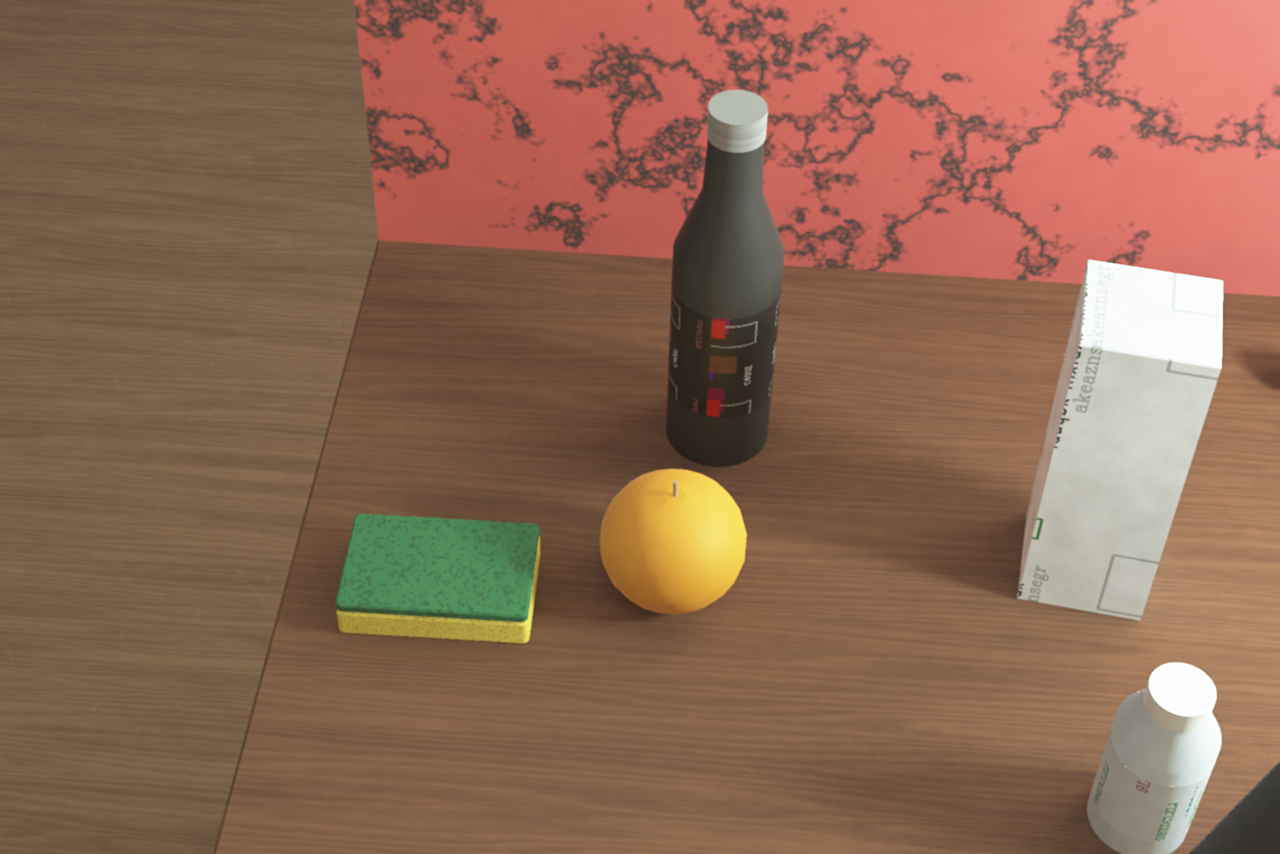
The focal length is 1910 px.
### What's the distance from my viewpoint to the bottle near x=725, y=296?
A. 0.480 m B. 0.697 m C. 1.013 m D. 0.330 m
C

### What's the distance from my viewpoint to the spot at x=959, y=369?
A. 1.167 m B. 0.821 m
A

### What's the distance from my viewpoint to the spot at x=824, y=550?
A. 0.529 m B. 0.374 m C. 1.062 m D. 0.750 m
C

